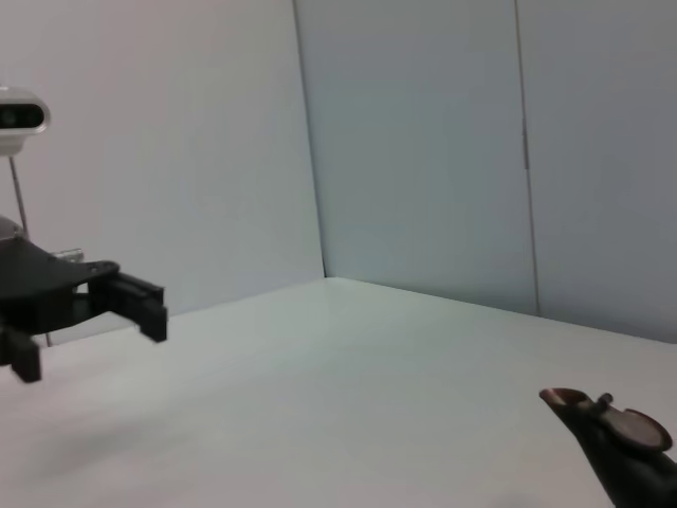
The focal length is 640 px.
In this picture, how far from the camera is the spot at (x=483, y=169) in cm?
72.7
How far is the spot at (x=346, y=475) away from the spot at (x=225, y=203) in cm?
57.4
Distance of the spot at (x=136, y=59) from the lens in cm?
81.9
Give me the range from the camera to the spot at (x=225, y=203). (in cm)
91.3
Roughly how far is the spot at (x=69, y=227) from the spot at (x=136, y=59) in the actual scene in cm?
22.8
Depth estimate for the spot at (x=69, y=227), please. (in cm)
80.2
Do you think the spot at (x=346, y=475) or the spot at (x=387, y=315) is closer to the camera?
spot at (x=346, y=475)
